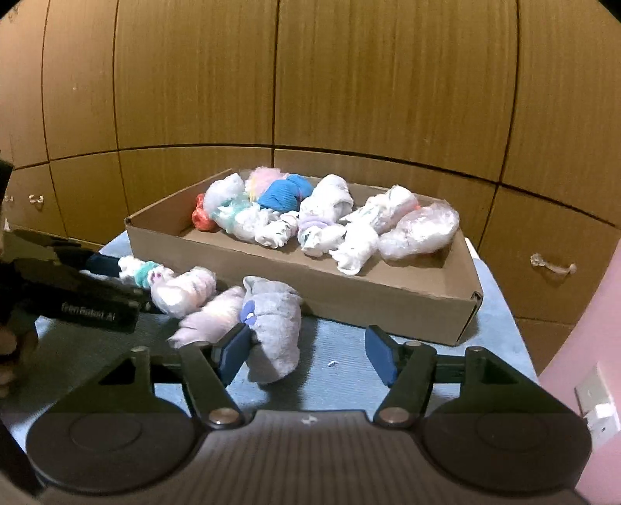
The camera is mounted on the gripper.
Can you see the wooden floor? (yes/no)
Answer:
no
Find a blue cloth. Give the pixel, then the depth in millimeters.
Answer:
<342, 373>, 174 millimeters
Locate a handle and estimate the distance from the camera (millimeters).
Answer:
<553, 266>, 334 millimeters
depth check: the surface at <256, 312> vs the surface at <517, 117>, which is farther
Answer:
the surface at <517, 117>
Given the surface at <90, 164> and the surface at <183, 221>, return the one closer to the camera.
Answer:
the surface at <183, 221>
Quick check: how far is the surface at <479, 112> from the shallow cardboard box at pixel <388, 307>?
Answer:
276 millimeters
